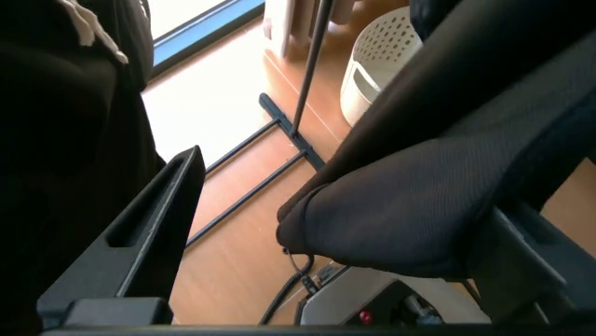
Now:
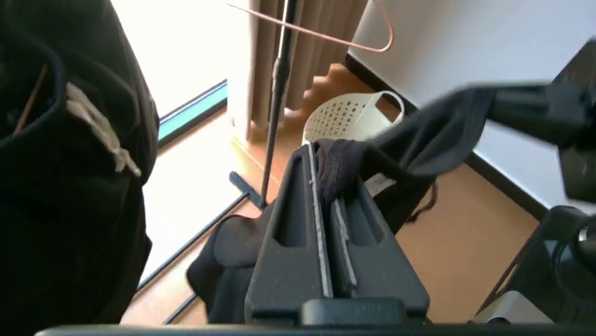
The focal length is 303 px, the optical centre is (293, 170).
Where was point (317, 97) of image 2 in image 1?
[369, 11]
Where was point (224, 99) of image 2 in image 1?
[260, 5]
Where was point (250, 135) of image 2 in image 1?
[287, 51]
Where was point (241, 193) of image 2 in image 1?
[271, 119]
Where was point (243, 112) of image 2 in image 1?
[281, 20]
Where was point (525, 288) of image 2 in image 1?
out of view
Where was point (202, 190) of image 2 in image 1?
[229, 112]
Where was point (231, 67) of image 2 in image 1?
out of view
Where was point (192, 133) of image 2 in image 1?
[220, 45]
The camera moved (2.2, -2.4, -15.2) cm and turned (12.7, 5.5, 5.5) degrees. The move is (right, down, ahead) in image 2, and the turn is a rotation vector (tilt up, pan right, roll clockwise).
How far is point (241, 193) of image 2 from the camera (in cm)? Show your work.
Same point in image 1: (271, 119)
Lens distortion: small
Corrected for the turn = (271, 119) rotated by (-12.7, -5.5, -5.5) degrees = (240, 190)
Disparity in y = 190 - 193 = -3 px, too small to triangulate
Depth ≈ 136.5 cm
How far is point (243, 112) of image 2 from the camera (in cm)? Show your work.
Same point in image 1: (281, 20)
Lens distortion: small
Corrected for the turn = (281, 20) rotated by (-12.7, -5.5, -5.5) degrees = (243, 98)
Disparity in y = 98 - 112 = -14 px
Pixels from centre = 98 - 170 = -72 px
Depth = (focal length * move down - pixels from centre * move ahead) / disparity = (303 * (-2.4) - (-72) * (-15.2)) / (-14) = (-727.2 - 1094.4) / (-14) = -1821.6 / (-14) = 130.1 cm
